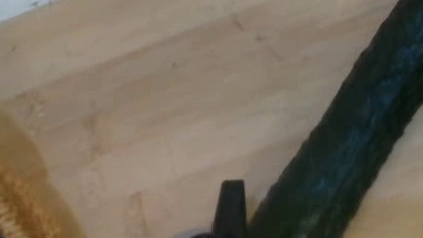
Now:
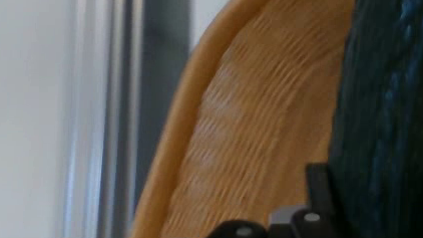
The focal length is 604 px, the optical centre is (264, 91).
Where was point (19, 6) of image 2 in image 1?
out of view
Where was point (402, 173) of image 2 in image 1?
out of view
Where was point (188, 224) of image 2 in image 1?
out of view
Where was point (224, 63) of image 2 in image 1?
out of view
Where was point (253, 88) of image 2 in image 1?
out of view
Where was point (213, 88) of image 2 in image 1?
out of view
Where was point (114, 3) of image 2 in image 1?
out of view
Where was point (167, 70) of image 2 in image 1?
out of view
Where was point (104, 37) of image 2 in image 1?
out of view
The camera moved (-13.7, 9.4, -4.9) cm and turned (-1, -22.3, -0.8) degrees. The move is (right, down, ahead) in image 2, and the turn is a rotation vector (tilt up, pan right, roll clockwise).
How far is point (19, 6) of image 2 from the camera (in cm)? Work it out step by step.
Match in image 1: out of view, so can't triangulate
Depth by eye ≈ 63.5 cm
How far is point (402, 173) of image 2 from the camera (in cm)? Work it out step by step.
Match in image 1: out of view, so can't triangulate
Depth by eye ≈ 16.0 cm
